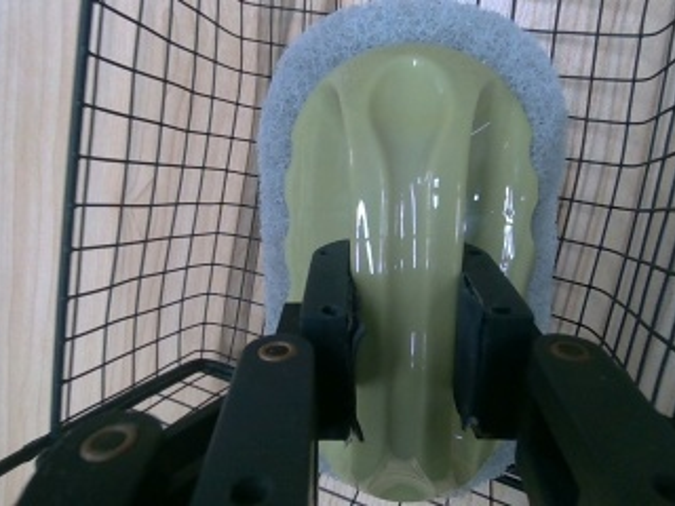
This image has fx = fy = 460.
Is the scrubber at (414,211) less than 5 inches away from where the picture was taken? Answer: yes
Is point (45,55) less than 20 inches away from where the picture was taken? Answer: yes
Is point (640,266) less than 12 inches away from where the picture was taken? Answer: yes
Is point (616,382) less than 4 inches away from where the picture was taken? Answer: yes
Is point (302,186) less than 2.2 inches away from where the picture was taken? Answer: no
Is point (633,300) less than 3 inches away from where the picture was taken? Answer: no
